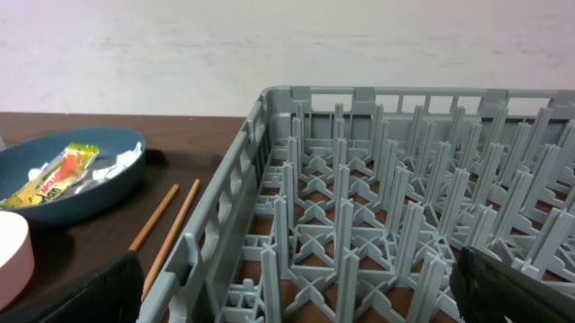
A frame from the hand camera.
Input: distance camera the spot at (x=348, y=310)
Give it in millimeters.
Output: Close to 229 mm.
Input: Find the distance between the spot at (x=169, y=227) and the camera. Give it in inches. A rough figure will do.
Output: About 14 in from the camera.
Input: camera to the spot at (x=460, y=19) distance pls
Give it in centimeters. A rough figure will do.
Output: It's about 49 cm away.
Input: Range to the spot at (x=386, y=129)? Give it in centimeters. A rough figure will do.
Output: Close to 38 cm.
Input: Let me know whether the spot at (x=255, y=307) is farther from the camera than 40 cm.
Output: No
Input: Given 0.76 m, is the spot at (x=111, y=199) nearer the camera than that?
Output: Yes
